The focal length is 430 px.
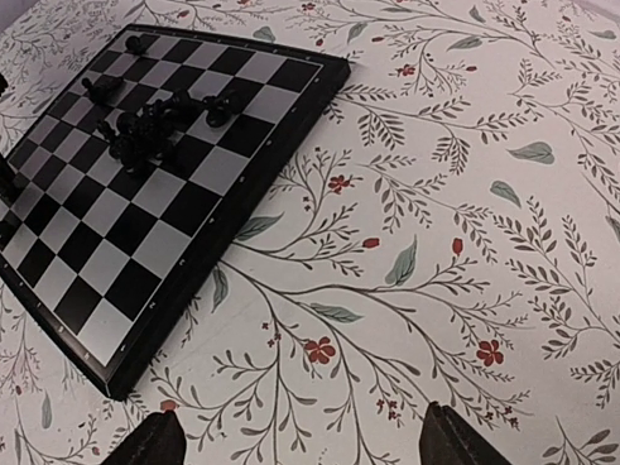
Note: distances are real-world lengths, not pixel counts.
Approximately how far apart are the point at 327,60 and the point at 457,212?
153 millimetres

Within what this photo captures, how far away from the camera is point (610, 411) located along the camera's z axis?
17.3 cm

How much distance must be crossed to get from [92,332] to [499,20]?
39.5 cm

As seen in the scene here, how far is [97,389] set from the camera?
0.239 meters

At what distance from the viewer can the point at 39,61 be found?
0.473 m

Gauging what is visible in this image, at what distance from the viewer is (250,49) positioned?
13.15 inches

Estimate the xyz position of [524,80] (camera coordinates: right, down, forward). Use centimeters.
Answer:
(16.2, -11.2, 28.2)

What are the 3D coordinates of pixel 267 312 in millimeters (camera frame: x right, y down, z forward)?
(-24, 46, 243)

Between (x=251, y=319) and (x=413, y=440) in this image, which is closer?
(x=413, y=440)

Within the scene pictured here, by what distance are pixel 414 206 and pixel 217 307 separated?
0.132 m

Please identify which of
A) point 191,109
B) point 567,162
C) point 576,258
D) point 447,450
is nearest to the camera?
point 447,450

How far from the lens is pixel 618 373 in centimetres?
18.1

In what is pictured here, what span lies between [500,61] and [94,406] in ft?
1.244

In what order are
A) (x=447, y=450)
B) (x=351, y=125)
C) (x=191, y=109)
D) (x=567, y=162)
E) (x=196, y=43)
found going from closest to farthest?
(x=447, y=450) < (x=567, y=162) < (x=351, y=125) < (x=191, y=109) < (x=196, y=43)

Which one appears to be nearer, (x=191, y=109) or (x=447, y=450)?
(x=447, y=450)

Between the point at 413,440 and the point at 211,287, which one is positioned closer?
the point at 413,440

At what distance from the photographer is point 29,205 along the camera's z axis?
0.309 m

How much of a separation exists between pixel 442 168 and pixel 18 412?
337mm

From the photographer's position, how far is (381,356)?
0.713 feet

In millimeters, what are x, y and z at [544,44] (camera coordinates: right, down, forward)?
(195, -151, 295)

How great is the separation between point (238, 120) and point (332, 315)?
15.3 cm

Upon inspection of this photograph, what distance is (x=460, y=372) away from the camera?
0.204 meters

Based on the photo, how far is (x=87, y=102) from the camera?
357 millimetres
